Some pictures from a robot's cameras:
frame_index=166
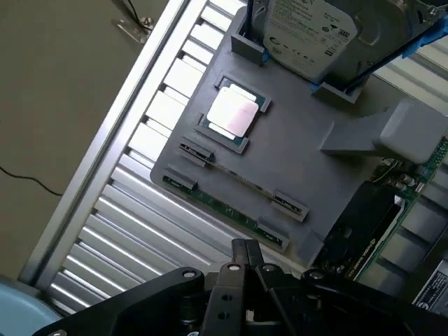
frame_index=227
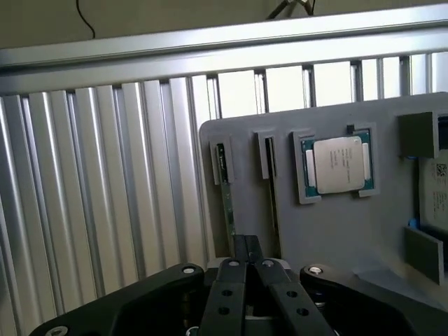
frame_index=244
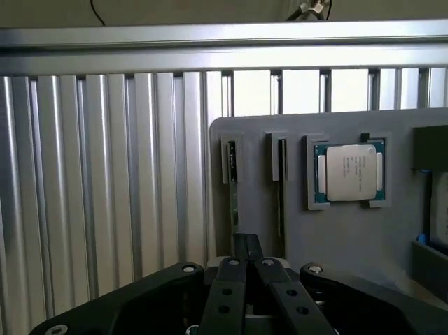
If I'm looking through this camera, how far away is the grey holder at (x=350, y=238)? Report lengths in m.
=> roughly 0.225 m
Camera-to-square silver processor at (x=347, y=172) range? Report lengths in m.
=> roughly 0.207 m
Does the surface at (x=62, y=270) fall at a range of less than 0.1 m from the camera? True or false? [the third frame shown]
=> false
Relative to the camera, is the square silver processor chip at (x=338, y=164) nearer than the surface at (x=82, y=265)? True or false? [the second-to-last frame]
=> true
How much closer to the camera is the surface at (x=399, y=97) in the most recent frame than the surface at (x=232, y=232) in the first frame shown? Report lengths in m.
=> 0.080 m
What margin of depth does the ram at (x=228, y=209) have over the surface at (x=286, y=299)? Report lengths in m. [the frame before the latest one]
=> roughly 0.133 m
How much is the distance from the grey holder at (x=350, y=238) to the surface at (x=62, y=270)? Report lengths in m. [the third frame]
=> roughly 0.250 m
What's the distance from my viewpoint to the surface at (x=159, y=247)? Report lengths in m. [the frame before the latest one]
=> roughly 0.246 m
